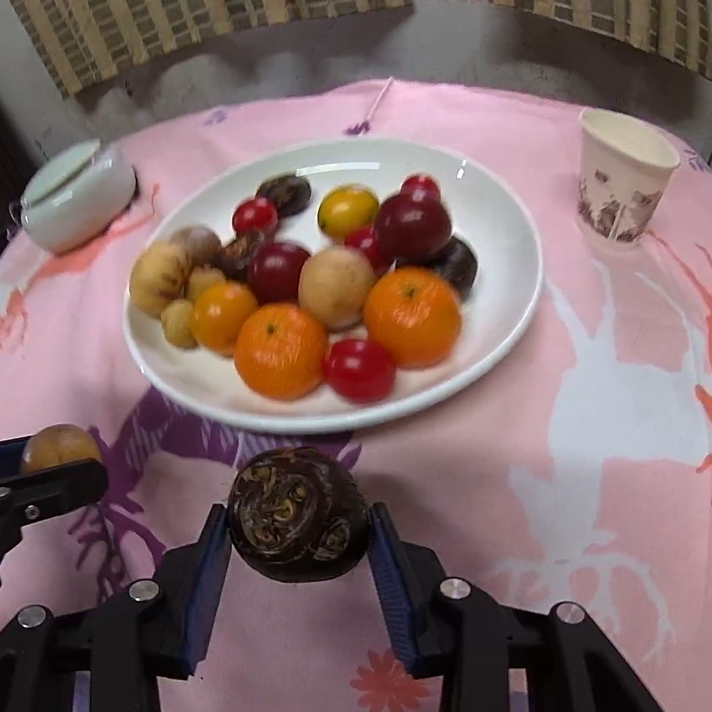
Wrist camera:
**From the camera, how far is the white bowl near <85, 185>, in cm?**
30 cm.

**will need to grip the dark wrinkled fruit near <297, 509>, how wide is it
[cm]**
4 cm.

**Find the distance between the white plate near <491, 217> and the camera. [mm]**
207 mm.

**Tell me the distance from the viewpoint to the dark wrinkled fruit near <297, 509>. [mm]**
107 mm.

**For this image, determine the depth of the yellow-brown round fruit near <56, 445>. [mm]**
138 mm.

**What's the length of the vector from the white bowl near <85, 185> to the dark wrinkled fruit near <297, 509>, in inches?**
15 in.

